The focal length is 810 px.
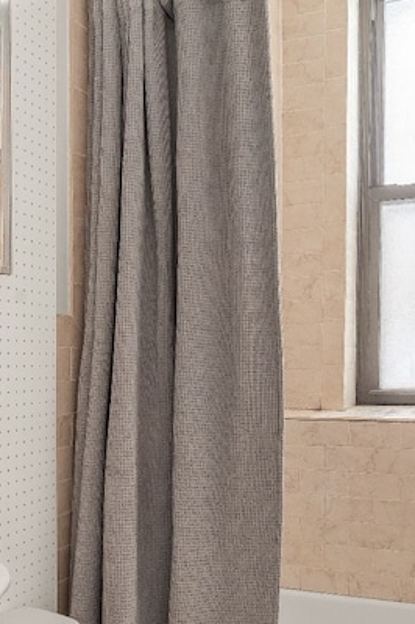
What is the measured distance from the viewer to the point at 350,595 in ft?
8.58

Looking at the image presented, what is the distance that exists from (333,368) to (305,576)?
2.31ft

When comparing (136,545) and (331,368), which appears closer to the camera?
(136,545)

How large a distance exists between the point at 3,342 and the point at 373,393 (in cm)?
165

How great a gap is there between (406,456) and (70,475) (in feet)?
3.70

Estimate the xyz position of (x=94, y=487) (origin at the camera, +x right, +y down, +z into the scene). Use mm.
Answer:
(-262, 406, 1866)

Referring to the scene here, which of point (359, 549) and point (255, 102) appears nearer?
point (255, 102)

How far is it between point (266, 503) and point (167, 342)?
43 centimetres

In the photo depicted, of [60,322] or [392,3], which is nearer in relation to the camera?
[60,322]

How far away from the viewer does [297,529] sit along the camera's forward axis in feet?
8.83

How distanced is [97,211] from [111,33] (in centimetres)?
44

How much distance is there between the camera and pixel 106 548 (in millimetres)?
1805

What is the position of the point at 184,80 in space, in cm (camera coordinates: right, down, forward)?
(-5, -54, 187)

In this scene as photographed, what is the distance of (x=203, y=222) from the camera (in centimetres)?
185

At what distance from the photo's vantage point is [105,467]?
6.11 ft

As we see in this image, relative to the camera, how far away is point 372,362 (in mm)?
3002

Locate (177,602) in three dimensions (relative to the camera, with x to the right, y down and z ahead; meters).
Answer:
(-0.07, 0.65, 1.80)

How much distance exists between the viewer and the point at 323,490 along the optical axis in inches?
105

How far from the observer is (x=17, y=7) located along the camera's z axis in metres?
1.79

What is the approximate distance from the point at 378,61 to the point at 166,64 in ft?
4.57

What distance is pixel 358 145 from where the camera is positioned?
302 cm
